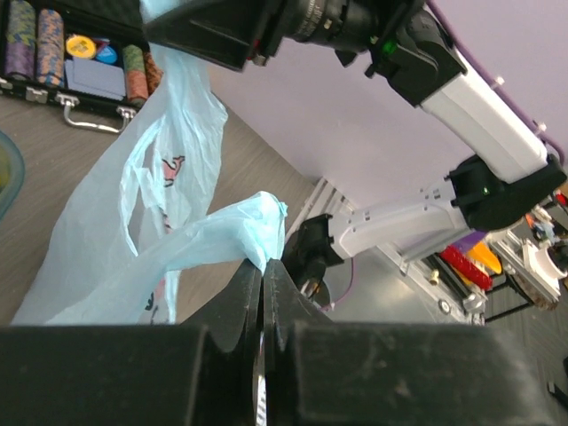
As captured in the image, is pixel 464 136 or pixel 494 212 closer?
pixel 464 136

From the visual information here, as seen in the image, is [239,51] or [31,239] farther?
[31,239]

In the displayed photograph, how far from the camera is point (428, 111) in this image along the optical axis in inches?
15.68

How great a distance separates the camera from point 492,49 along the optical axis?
0.657 meters

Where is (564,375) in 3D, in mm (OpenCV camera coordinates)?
(2121, 1237, 2978)

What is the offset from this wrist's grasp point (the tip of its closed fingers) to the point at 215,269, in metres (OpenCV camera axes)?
(-0.108, 0.077, 0.499)

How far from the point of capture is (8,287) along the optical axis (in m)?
0.456

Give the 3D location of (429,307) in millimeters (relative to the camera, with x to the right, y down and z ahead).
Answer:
(351, 230, 944)

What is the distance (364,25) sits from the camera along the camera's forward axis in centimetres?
33.8

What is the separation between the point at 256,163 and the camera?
2.794 feet

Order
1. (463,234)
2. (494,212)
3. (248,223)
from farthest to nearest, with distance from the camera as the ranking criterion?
(463,234)
(494,212)
(248,223)

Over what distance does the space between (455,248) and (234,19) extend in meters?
0.935

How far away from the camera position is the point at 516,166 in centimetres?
45.5

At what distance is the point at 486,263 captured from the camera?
44.11 inches

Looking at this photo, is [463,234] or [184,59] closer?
[184,59]

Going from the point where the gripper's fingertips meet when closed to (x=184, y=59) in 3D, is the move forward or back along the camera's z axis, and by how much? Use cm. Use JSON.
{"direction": "forward", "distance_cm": 14.8}

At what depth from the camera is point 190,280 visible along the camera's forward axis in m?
0.609

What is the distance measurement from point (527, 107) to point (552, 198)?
31.4cm

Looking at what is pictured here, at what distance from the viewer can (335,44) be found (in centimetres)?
34.6

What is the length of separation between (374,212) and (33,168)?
516mm

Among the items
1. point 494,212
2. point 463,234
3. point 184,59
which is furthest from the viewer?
point 463,234

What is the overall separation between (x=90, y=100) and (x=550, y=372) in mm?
3495

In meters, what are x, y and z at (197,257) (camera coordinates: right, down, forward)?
(-0.034, 0.018, 0.150)

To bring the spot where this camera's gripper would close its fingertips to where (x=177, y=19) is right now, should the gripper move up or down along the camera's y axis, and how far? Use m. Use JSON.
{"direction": "up", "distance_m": 0.160}

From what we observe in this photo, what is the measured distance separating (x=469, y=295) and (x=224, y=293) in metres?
1.074

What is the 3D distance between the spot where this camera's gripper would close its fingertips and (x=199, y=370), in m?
0.113

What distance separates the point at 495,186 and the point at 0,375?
1.782 ft
